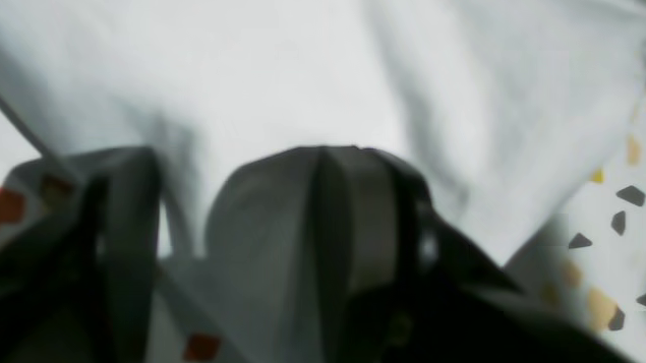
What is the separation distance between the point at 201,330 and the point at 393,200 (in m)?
0.063

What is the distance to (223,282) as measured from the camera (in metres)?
0.119

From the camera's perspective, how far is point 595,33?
172 mm

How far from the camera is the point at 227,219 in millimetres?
119

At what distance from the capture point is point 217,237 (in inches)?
4.69

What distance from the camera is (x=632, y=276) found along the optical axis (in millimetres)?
178

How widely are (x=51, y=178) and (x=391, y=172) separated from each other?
0.246 ft

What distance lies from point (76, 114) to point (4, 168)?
2.1 centimetres

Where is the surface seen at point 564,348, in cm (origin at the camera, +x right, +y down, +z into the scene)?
(2.8, 1.9, 6.6)

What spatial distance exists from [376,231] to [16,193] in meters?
0.080

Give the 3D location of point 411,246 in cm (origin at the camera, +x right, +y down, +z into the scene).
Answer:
(1.3, 1.0, 8.5)

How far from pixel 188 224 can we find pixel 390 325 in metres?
0.053

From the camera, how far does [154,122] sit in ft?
0.382

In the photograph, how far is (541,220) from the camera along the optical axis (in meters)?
0.159

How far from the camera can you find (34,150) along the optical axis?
0.116 metres

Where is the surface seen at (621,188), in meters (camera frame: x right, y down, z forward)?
(0.090, 0.003, 0.182)

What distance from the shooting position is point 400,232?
0.284 feet
